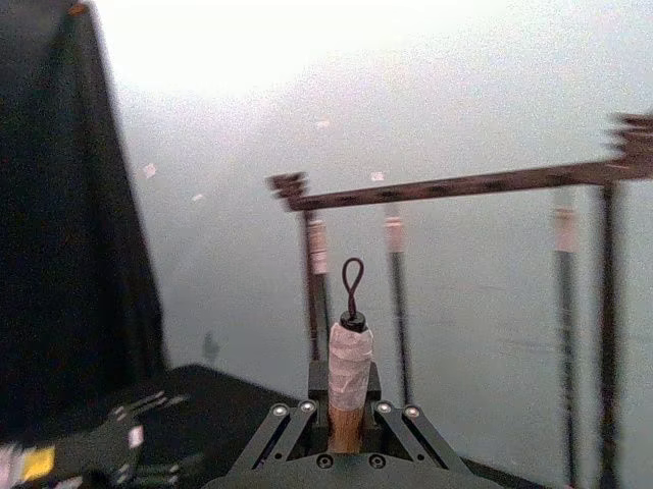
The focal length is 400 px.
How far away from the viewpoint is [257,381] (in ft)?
2.51

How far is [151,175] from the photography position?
0.91 meters

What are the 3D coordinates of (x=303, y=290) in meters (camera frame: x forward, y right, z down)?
(0.642, -0.033, 0.073)

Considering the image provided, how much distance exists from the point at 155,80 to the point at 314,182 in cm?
48.1

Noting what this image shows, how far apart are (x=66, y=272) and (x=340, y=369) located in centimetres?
96.0

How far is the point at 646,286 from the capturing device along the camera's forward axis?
35.0 centimetres

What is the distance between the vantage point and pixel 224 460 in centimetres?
54.7

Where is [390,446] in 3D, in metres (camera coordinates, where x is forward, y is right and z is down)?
(0.124, 0.021, 0.063)

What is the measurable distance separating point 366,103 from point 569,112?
0.754 ft

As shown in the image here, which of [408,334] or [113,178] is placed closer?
[408,334]

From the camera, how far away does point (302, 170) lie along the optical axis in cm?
59.9

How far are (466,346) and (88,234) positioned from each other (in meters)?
0.85

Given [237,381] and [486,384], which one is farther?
[237,381]

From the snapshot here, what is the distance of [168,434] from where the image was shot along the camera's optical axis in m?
0.64

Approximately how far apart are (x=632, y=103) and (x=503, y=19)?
5.62 inches

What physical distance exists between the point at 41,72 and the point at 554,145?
101.8cm

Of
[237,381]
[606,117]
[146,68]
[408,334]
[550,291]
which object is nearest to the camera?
[606,117]

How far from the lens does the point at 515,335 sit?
43.2 centimetres

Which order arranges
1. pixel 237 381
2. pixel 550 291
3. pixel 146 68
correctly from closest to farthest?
pixel 550 291 < pixel 237 381 < pixel 146 68

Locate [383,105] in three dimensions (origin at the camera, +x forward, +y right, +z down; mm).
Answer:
(493, 72, -172)

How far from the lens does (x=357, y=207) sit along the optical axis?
0.55 metres

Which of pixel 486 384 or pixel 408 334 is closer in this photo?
pixel 486 384

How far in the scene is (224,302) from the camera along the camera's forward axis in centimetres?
79.6
